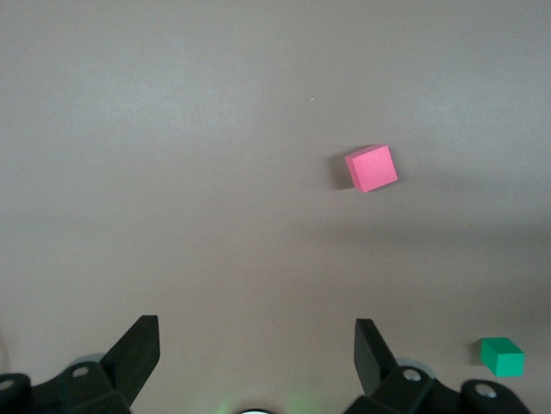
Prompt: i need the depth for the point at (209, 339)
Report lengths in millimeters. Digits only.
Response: 668

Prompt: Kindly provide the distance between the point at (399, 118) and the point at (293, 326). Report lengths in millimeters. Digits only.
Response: 436

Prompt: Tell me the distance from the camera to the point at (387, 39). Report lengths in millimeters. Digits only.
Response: 544

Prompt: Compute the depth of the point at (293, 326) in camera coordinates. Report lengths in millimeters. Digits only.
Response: 660

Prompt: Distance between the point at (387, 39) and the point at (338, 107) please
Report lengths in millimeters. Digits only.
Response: 132

